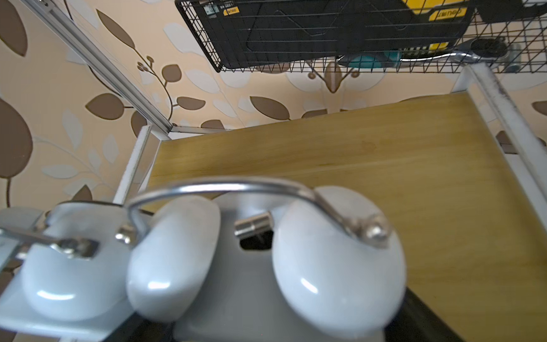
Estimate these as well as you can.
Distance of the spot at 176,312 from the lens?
0.06 m
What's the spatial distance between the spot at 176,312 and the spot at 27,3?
0.72 m
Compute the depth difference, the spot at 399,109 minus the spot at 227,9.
-0.03 m
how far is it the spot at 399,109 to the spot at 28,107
0.70 m
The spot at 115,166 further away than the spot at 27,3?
yep
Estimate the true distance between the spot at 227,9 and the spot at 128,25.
0.40 m
